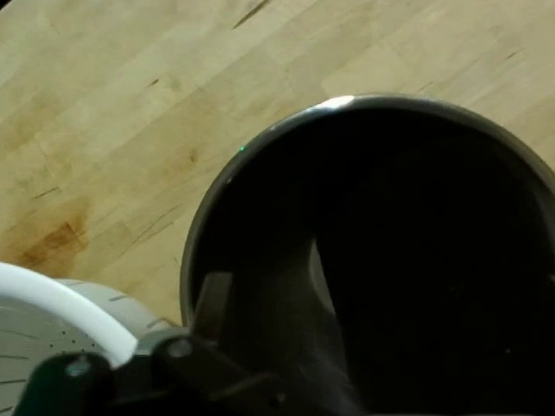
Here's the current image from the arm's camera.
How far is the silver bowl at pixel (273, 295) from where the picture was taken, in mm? From the lens, the silver bowl at pixel (273, 295) is about 380 mm away.
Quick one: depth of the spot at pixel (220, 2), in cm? The z-distance from the camera to the spot at pixel (220, 2) is 41.4 cm.
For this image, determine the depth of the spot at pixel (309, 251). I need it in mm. The depth of the spot at pixel (309, 251) is 397 mm.
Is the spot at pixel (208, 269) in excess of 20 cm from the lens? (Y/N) Y
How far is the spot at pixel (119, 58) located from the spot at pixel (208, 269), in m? The distance of the spot at pixel (119, 58) from the spot at pixel (208, 269) is about 0.199 m.
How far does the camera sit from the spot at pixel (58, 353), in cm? From the viewpoint of this photo, the spot at pixel (58, 353) is 45.1 cm away.
